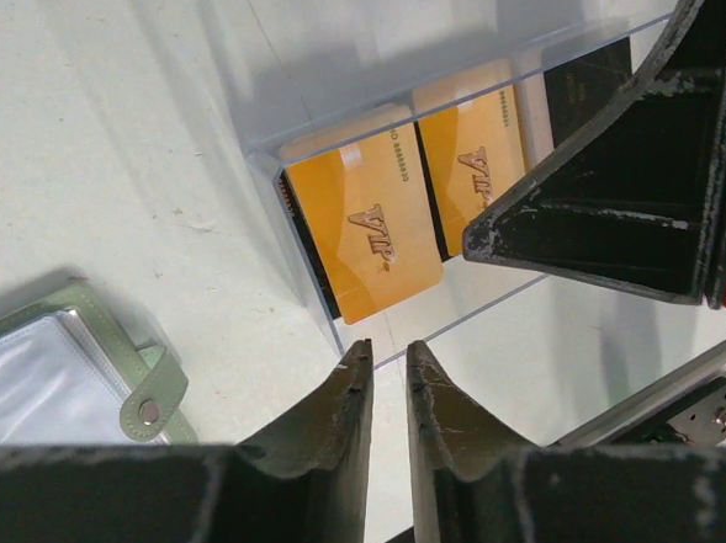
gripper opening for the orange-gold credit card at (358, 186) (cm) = 5.7
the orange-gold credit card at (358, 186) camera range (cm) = 23.3
